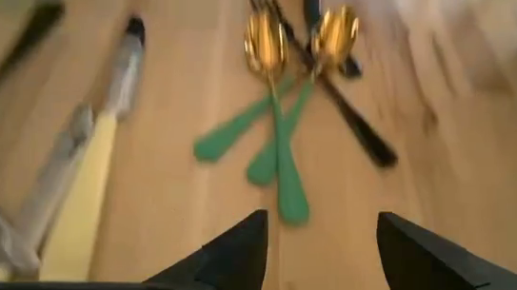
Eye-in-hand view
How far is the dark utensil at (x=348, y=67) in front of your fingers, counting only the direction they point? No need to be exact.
19 cm
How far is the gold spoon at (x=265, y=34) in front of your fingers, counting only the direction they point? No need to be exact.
18 cm
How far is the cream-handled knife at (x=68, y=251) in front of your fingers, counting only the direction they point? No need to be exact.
4 cm
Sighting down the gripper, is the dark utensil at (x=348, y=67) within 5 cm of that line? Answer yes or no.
No
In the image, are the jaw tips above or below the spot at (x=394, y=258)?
Above
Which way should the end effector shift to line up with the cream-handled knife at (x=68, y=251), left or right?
Left
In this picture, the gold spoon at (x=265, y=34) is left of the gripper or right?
Left
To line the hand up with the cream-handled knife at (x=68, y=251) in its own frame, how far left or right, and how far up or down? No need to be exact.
13 cm to the left; 4 cm down
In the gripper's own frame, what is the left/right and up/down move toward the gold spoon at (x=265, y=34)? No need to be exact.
4 cm to the left; 8 cm up
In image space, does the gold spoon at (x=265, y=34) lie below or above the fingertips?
Above
